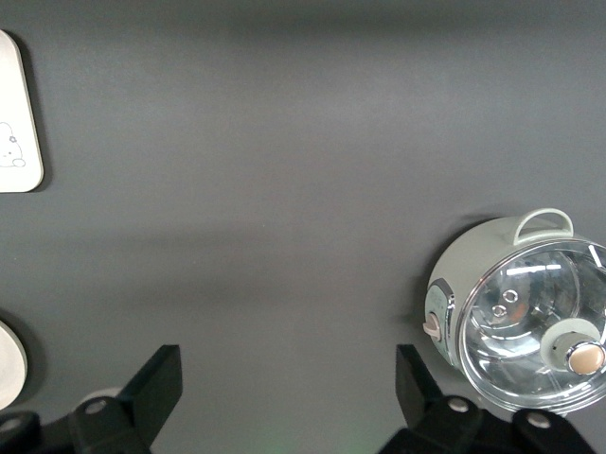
* **3D distance between point (26, 405) and point (64, 112):** 51.0cm
* **3D distance between point (45, 88) and point (220, 134):** 24.9cm
* **3D distance between point (292, 182) and point (71, 220):** 34.1cm
